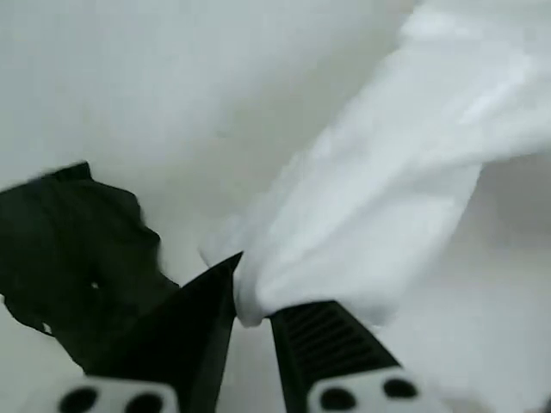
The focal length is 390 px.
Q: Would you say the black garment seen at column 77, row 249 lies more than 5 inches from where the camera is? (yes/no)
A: yes
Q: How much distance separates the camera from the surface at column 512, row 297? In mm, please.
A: 257 millimeters
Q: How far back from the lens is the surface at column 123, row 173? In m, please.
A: 0.329 meters
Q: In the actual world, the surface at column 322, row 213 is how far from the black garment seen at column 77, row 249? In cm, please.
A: 23.1 centimeters
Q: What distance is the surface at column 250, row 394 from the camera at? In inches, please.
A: 12.3 inches
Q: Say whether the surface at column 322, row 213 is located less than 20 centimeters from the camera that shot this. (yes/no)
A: yes
